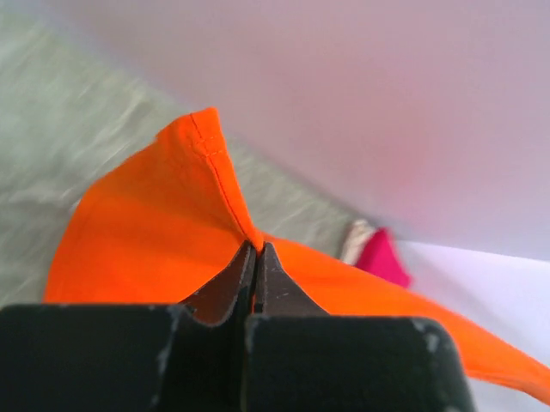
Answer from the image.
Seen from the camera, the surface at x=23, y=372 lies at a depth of 30 millimeters.
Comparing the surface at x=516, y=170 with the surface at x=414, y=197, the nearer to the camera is the surface at x=516, y=170.
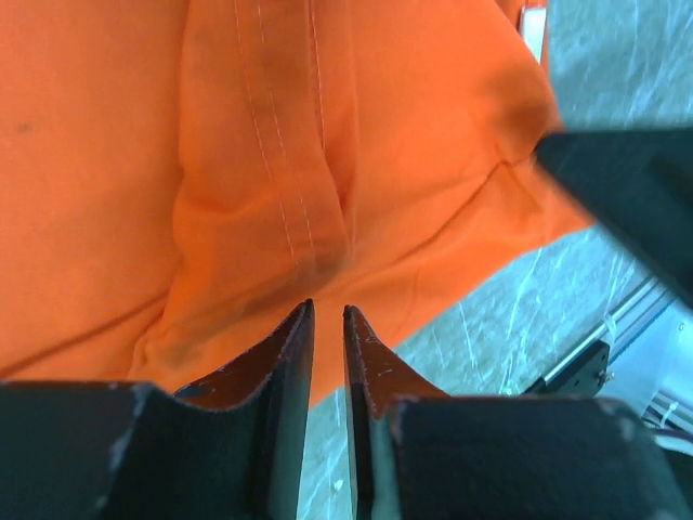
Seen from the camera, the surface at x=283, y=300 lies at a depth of 165 millimeters.
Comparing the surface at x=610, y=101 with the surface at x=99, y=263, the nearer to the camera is the surface at x=99, y=263.
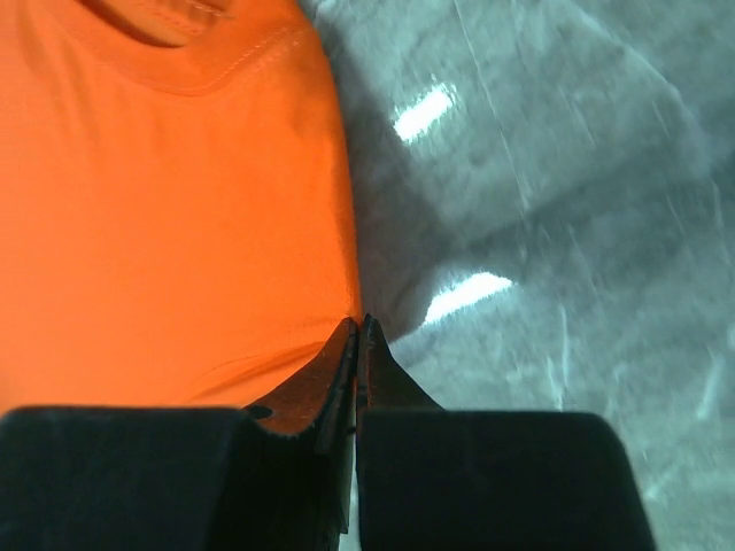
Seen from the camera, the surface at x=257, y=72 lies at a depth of 157 millimeters.
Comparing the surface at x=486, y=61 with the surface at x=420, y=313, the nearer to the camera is the surface at x=486, y=61.
